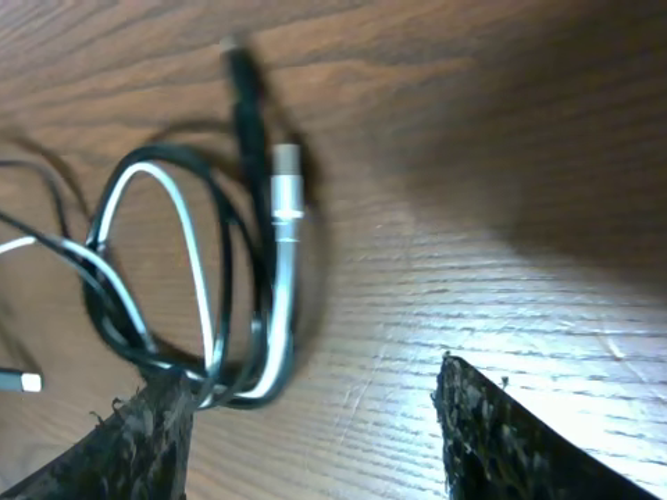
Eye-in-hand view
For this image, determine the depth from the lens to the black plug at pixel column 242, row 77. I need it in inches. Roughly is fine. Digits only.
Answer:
7
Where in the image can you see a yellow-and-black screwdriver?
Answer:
not found
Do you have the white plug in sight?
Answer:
yes
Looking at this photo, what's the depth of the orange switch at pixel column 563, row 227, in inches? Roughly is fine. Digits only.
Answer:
orange switch not found
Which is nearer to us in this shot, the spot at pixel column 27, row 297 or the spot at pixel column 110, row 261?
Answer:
spot at pixel column 110, row 261
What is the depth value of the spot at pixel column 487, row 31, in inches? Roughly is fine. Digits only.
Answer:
5
